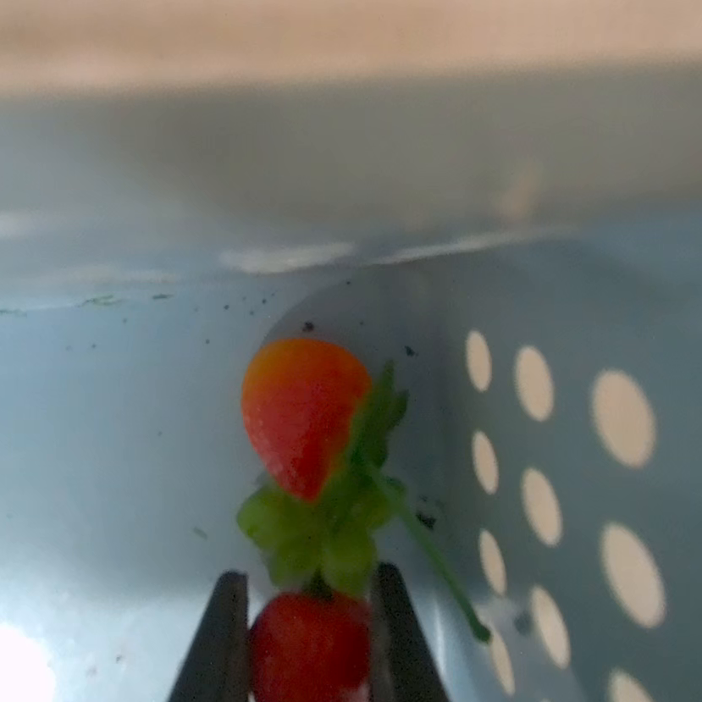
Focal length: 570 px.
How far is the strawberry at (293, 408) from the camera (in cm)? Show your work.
Physical span: about 2.2 cm
Opposite edges: (242, 383), (349, 437)
Span in pixels = sqrt((349 - 242)^2 + (437 - 383)^2) = 120 px
Distance = focal length * physical span / span in pixels = 570 * 2.2 / 120 = 10.4 cm
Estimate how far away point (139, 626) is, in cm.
10.6
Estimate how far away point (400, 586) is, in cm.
8.9
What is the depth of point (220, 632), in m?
0.079
